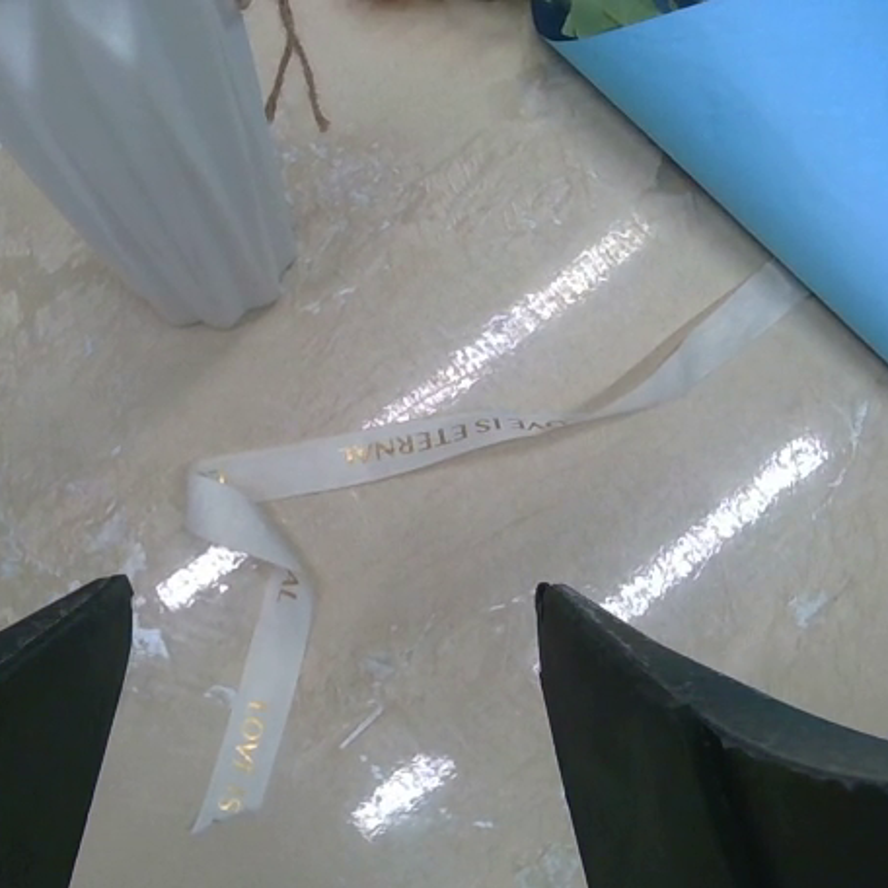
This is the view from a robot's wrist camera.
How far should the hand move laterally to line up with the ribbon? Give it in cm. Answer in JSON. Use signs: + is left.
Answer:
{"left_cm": 5.4}
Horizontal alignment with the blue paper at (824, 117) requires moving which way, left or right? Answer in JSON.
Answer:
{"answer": "right"}
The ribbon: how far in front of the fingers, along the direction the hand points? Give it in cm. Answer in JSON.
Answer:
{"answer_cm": 13.7}
